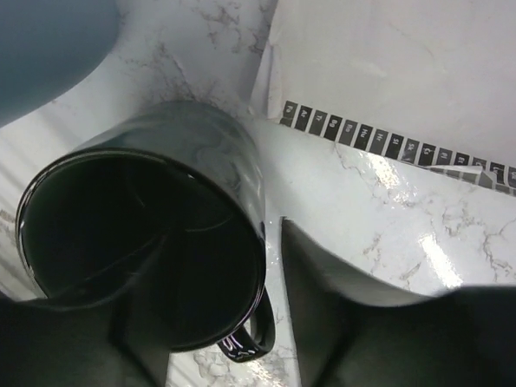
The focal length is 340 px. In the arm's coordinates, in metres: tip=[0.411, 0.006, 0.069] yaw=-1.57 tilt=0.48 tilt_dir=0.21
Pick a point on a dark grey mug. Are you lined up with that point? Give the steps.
Dark grey mug: pixel (206, 165)
Where the gripper would land: (243, 179)
Error right in the picture ≈ -0.005 m
Error up in the picture ≈ 0.039 m
Picture right, in the arm's axes = (cos(yaw), sin(yaw)) = (cos(-1.57), sin(-1.57)) = (0.001, -1.000)
Picture up, in the arm's axes = (-sin(yaw), cos(yaw)) = (1.000, 0.001)
Move = error right × picture right + error up × picture up = -0.005 × (0.001, -1.000) + 0.039 × (1.000, 0.001) = (0.039, 0.005) m
Goal = tip + move = (0.411, 0.006) + (0.039, 0.005) = (0.450, 0.011) m
Distance to move = √(0.039² + 0.005²) = 0.039 m
Lined up (within 0.02 m)? 0.039 ≥ 0.02, so no
